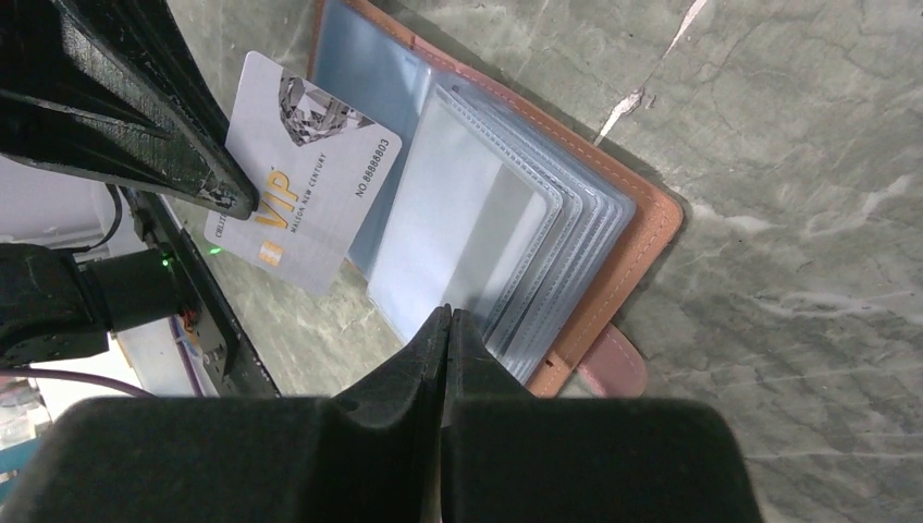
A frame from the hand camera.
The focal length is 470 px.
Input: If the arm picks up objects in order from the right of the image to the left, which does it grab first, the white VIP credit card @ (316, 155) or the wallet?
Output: The wallet
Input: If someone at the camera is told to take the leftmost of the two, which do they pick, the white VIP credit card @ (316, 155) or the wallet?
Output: The white VIP credit card
